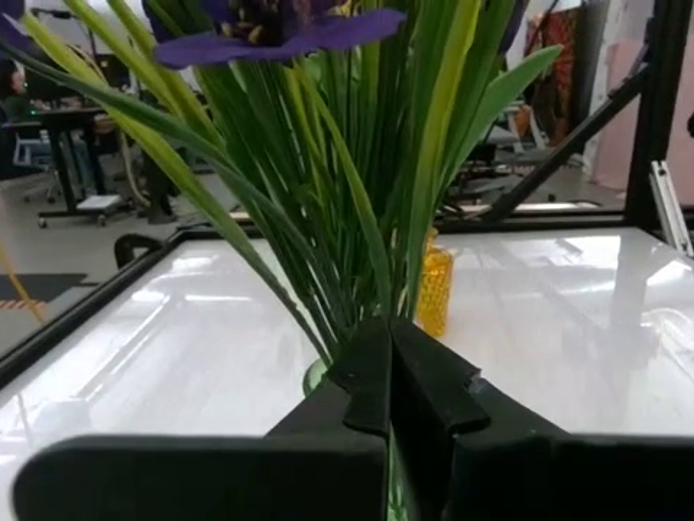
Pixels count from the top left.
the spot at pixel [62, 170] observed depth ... 4240 millimeters.
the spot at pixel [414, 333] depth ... 95 millimeters.
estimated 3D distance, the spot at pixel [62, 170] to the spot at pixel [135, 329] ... 4506 millimeters.
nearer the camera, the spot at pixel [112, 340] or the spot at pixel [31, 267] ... The spot at pixel [112, 340].
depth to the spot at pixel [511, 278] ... 577 millimeters.
